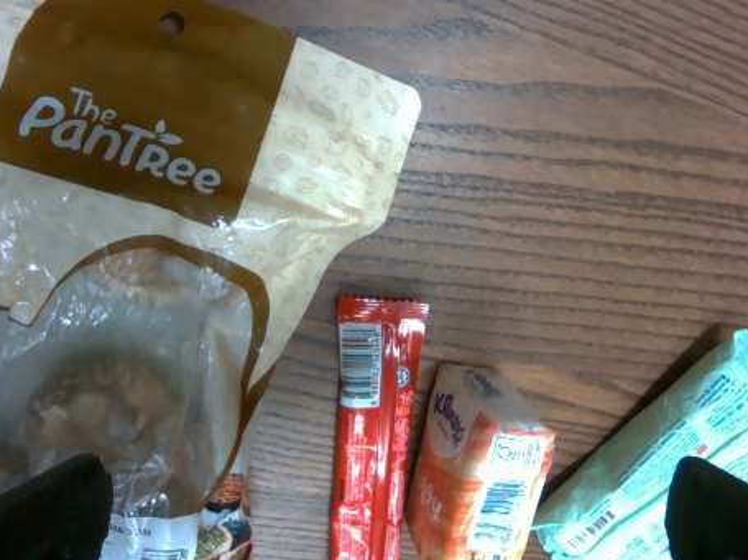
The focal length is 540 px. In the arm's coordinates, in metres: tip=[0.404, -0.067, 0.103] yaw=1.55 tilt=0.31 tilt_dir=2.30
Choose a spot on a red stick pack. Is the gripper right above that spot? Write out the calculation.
Red stick pack: pixel (378, 322)
Going straight down, the gripper lands at: (312, 317)
Error right in the image ≈ 0.024 m
Error up in the image ≈ -0.001 m
Image right, in the arm's axes = (cos(yaw), sin(yaw)) = (cos(1.55), sin(1.55)) = (0.021, 1.000)
Image up, in the arm's axes = (-sin(yaw), cos(yaw)) = (-1.000, 0.021)
Move = error right · image right + error up · image up = 0.024 · (0.021, 1.000) + (-0.001) · (-1.000, 0.021) = (0.002, 0.024) m
Target = tip + move = (0.404, -0.067) + (0.002, 0.024) = (0.406, -0.043) m
Distance to move = √(0.002² + 0.024²) = 0.024 m
Lined up (within 0.02 m)? 0.024 ≥ 0.02, so no
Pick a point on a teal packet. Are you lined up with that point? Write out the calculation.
Teal packet: pixel (722, 419)
Going straight down, the gripper lands at: (312, 317)
Error right in the image ≈ 0.169 m
Error up in the image ≈ -0.047 m
Image right, in the arm's axes = (cos(yaw), sin(yaw)) = (cos(1.55), sin(1.55)) = (0.021, 1.000)
Image up, in the arm's axes = (-sin(yaw), cos(yaw)) = (-1.000, 0.021)
Move = error right · image right + error up · image up = 0.169 · (0.021, 1.000) + (-0.047) · (-1.000, 0.021) = (0.051, 0.168) m
Target = tip + move = (0.404, -0.067) + (0.051, 0.168) = (0.455, 0.101) m
Distance to move = √(0.051² + 0.168²) = 0.176 m
Lined up (within 0.02 m)? 0.176 ≥ 0.02, so no
